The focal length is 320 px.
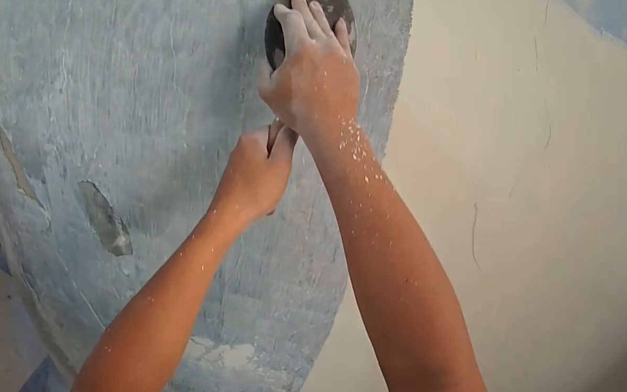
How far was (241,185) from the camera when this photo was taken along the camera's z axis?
0.312 meters

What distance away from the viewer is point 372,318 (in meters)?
0.280

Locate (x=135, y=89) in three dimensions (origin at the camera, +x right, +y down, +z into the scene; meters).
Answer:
(-0.288, -0.177, 0.452)

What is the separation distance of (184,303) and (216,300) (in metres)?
0.407

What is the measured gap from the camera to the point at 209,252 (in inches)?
11.22

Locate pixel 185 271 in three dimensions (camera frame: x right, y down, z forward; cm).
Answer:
(-11.3, 6.9, 26.8)

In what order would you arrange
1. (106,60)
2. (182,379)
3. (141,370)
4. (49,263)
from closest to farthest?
(141,370) → (106,60) → (49,263) → (182,379)

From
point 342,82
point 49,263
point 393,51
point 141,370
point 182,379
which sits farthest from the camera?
point 182,379

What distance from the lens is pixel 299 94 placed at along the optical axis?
0.960 feet

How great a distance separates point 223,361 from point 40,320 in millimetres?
896

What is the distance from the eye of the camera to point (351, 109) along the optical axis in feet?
1.056

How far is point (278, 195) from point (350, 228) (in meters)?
0.083

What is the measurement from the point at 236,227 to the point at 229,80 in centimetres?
23.9

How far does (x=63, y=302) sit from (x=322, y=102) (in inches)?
41.90

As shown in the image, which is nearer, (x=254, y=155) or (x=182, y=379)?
(x=254, y=155)

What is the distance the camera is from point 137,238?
1.964ft

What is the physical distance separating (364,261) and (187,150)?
0.351 meters

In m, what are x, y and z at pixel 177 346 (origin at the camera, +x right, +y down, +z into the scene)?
(-0.124, 0.144, 0.262)

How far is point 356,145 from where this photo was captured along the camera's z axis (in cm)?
30.4

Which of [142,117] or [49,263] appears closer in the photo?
[142,117]

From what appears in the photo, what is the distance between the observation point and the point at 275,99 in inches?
12.10

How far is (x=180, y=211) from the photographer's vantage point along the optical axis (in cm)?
54.9
